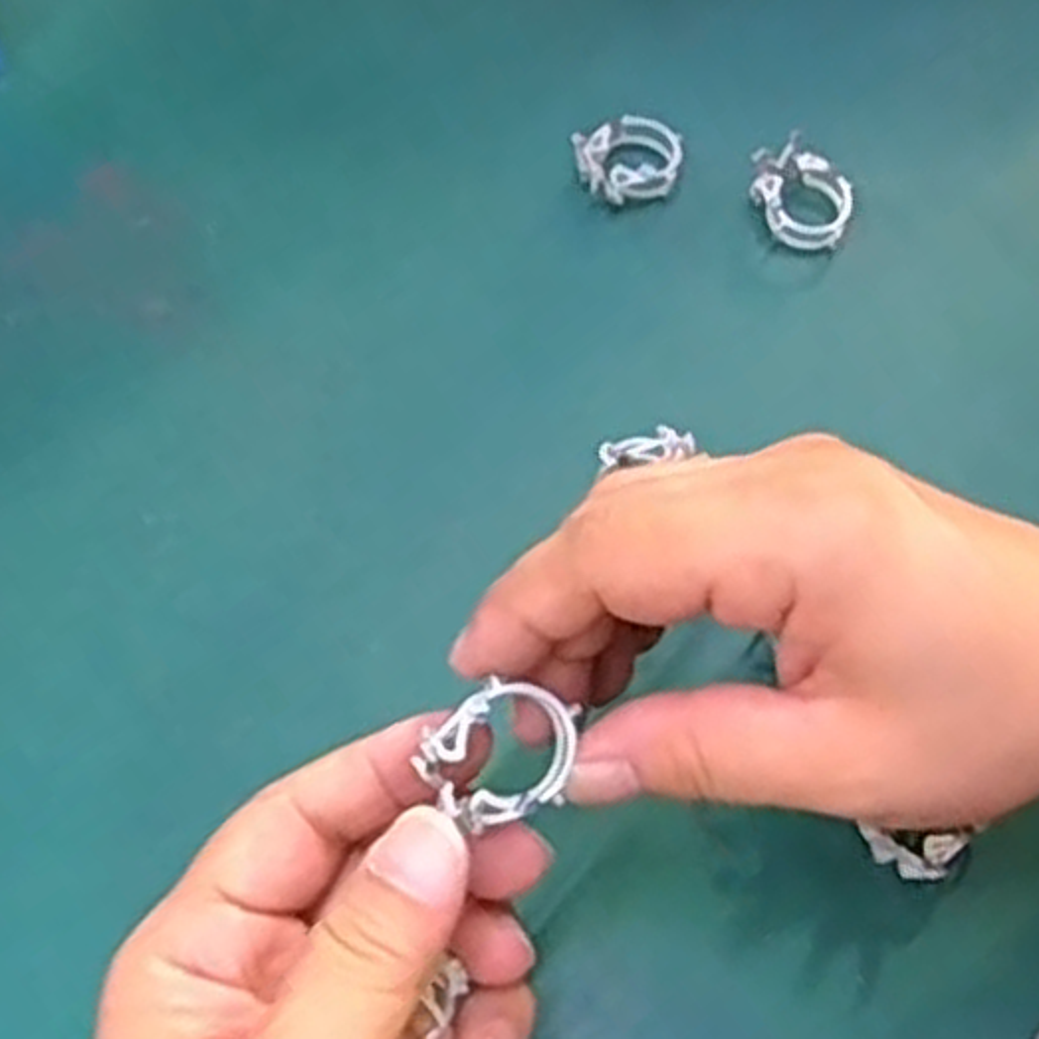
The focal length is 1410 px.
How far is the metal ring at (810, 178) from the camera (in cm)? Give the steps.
Endpoints: (796, 131), (796, 252)
Actual span ≈ 3.5 cm
Span in pixels = 252 - 131 = 121 px
Distance = focal length * actual span / span in pixels = 1410 * 3.5 / 121 = 40.8 cm
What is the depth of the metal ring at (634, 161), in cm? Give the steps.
Endpoints: (574, 158), (685, 158)
Actual span ≈ 3.3 cm
Span in pixels = 685 - 574 = 111 px
Distance = focal length * actual span / span in pixels = 1410 * 3.3 / 111 = 41.9 cm
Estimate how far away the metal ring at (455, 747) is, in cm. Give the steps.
Endpoints: (411, 760), (575, 760)
Actual span ≈ 3.0 cm
Span in pixels = 575 - 411 = 164 px
Distance = focal length * actual span / span in pixels = 1410 * 3.0 / 164 = 25.8 cm
